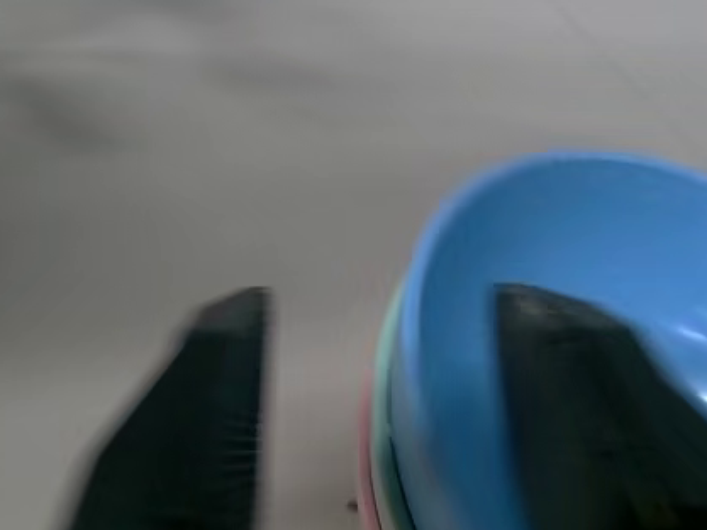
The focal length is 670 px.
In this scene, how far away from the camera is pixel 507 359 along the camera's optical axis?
0.091 metres

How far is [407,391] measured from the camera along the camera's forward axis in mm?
104

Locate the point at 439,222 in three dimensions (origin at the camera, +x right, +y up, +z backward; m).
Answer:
(0.015, 0.008, -0.120)

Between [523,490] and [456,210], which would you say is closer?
[523,490]

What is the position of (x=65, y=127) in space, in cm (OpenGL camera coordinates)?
(-11.9, 5.7, -26.7)

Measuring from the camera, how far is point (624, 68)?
370mm

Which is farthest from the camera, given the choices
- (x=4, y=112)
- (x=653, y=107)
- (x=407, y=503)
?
(x=653, y=107)

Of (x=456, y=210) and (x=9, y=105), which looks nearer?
(x=456, y=210)

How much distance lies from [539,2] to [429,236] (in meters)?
0.339

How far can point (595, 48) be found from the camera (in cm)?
37.8

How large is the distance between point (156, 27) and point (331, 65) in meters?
0.087

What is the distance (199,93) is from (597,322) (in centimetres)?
24.9

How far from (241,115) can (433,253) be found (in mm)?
192

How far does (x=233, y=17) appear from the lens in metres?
0.332

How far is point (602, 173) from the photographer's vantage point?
14.8 centimetres

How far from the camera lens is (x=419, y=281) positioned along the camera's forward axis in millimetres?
111

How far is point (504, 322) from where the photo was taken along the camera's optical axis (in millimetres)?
93

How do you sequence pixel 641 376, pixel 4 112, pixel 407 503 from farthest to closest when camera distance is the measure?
pixel 4 112 → pixel 407 503 → pixel 641 376

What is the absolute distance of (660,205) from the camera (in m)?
0.155

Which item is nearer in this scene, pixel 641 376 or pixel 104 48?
pixel 641 376

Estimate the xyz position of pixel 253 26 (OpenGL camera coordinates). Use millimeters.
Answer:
(-51, 121, -331)

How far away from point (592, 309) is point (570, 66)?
1.020 feet
